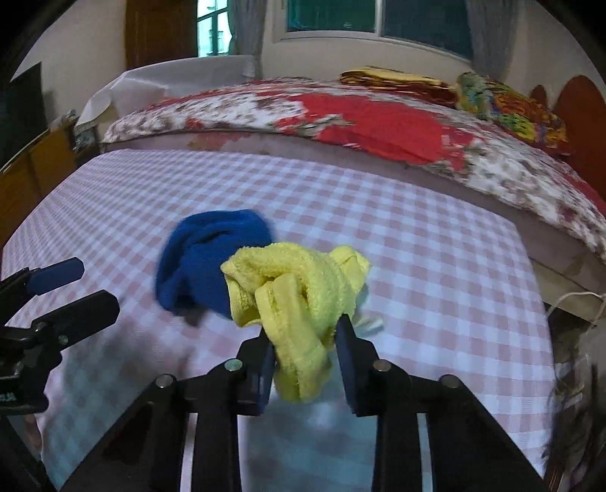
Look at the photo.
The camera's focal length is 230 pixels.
Can you tell how far the spot at x=215, y=364 is from the camera? Give it in meters. No need to be exact. Format: JSON
=> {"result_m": 0.13}
Depth reading at the spot at x=127, y=199? Give it in meters. No need to be exact. Format: JSON
=> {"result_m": 0.28}
Please report the distance between the lens and the spot at x=461, y=123. Give it in meters. No need to be exact. Format: JSON
=> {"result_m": 0.32}
